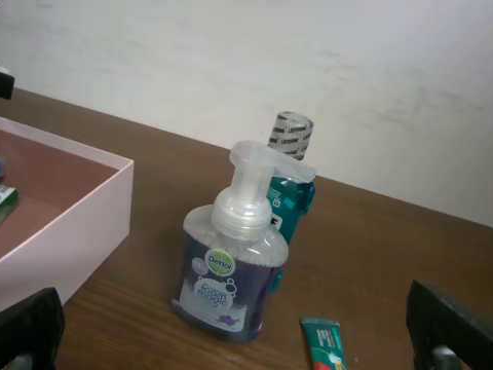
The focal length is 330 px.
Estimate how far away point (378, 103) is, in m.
0.554
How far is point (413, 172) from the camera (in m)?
0.588
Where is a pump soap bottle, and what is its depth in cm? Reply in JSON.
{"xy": [237, 250], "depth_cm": 23.6}
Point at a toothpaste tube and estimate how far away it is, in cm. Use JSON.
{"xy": [319, 329], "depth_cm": 29.8}
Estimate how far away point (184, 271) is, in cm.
27.1
